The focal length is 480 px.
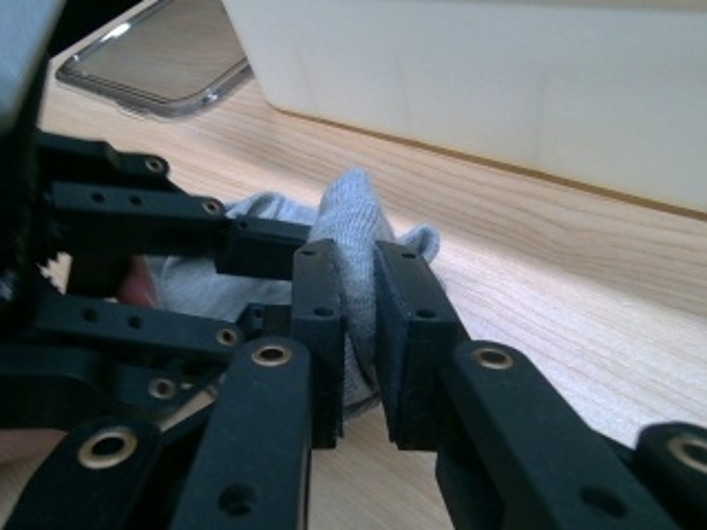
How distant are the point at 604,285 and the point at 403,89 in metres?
0.109

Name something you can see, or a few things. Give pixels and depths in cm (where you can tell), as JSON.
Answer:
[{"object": "box", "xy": [564, 100], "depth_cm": 16.6}, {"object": "grey knitted sock", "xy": [350, 208]}]

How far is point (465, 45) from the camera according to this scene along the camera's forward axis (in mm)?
171

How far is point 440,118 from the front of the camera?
8.01 inches

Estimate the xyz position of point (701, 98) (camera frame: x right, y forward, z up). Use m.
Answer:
(0.097, 0.142, 0.047)

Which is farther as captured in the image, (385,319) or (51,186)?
(51,186)

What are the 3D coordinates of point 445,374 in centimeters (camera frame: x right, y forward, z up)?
(1.4, 7.4, -1.7)

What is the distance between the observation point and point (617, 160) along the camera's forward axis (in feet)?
0.565

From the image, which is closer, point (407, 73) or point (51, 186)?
point (51, 186)

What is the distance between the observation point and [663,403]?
137 mm

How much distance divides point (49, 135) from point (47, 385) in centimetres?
7.5

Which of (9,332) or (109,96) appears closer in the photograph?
(9,332)

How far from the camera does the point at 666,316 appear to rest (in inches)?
6.04

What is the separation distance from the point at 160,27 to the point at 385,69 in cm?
29.2

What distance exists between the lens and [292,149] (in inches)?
9.78

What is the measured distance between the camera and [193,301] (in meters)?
0.173

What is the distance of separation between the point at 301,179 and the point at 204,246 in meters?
0.092

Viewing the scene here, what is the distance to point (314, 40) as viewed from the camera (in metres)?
0.212
